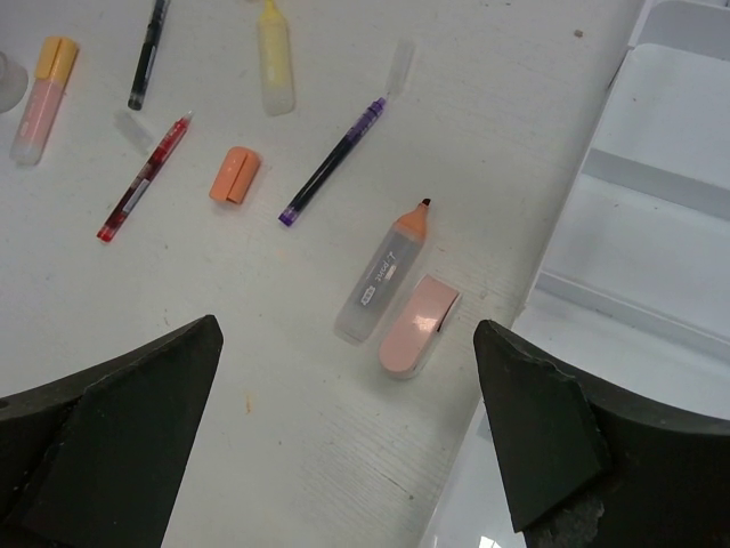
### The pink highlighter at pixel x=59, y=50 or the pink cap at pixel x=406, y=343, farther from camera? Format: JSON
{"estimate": "pink highlighter"}

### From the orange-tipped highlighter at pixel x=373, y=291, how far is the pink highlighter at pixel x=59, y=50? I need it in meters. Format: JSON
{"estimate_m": 0.356}

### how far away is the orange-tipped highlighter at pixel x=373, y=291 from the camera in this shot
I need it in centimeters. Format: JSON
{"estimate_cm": 28.8}

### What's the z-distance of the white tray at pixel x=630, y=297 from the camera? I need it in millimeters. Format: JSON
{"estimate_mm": 264}

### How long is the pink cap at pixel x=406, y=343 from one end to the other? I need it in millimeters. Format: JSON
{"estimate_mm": 61}

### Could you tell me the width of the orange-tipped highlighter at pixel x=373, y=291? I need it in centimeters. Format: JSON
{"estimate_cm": 2.4}

